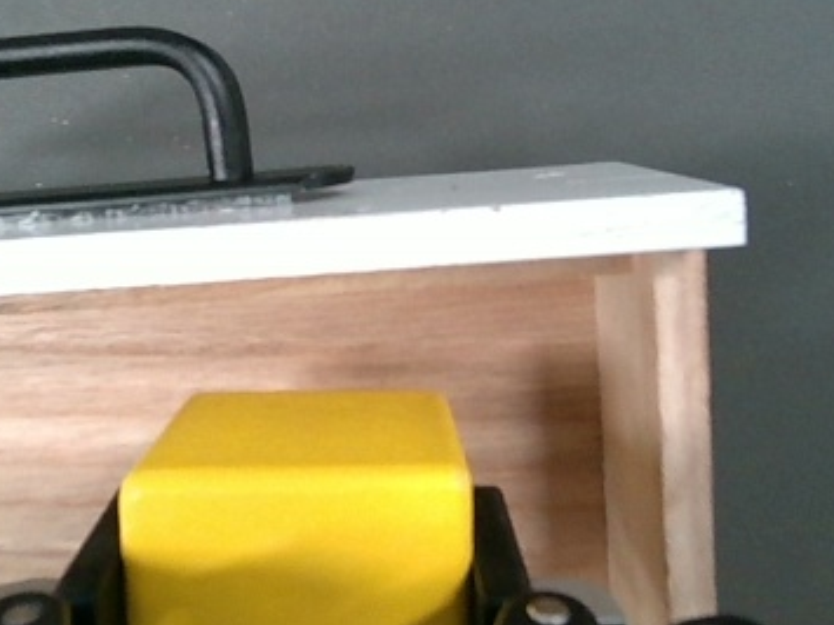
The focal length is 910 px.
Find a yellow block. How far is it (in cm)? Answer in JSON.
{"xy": [299, 525], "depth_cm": 12.4}
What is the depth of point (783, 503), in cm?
33.6
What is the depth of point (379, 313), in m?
0.203
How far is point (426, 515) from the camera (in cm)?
12.4
